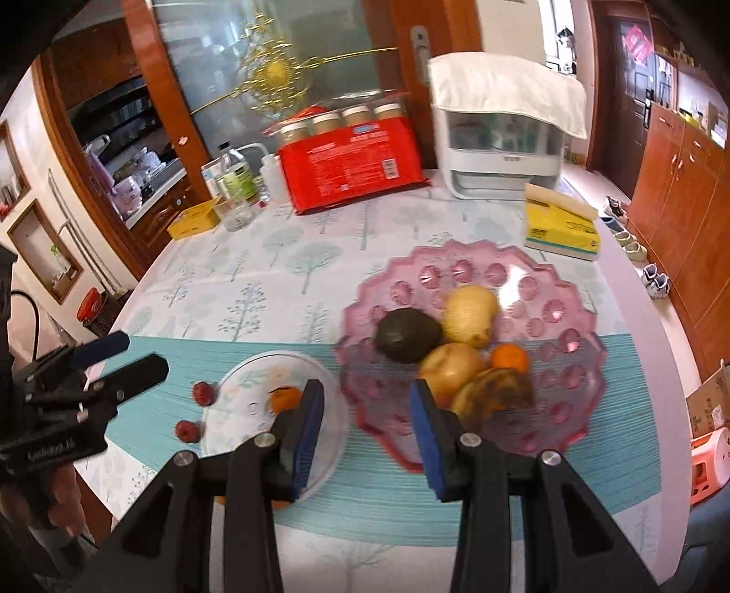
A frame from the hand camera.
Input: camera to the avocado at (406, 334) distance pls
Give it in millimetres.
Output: 260 mm.
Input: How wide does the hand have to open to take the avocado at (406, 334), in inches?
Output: 2.2 in.
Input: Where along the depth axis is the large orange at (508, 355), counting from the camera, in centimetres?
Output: 25.5 cm.
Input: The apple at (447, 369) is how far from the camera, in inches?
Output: 9.1 in.
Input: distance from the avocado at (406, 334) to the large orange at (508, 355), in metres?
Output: 0.108 m.
